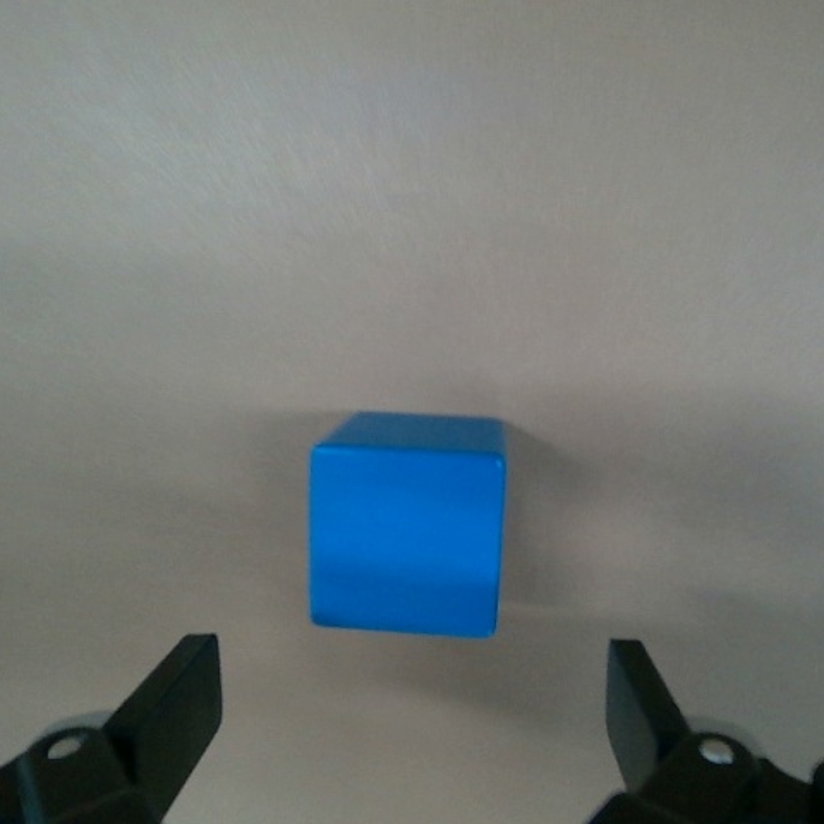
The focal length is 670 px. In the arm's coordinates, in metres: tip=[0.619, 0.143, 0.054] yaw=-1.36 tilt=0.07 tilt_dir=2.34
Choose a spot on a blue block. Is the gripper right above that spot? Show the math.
Blue block: pixel (409, 488)
Going straight down, the gripper lands at: (422, 648)
Error right in the image ≈ -0.002 m
Error up in the image ≈ 0.042 m
Image right, in the arm's axes = (cos(yaw), sin(yaw)) = (cos(-1.36), sin(-1.36)) = (0.209, -0.978)
Image up, in the arm's axes = (-sin(yaw), cos(yaw)) = (0.978, 0.209)
Move = error right × image right + error up × image up = -0.002 × (0.209, -0.978) + 0.042 × (0.978, 0.209) = (0.041, 0.011) m
New position = tip + move = (0.619, 0.143) + (0.041, 0.011) = (0.660, 0.154) m
Length of the move = √(0.041² + 0.011²) = 0.042 m
Lined up (within 0.02 m)? 0.042 ≥ 0.02, so no
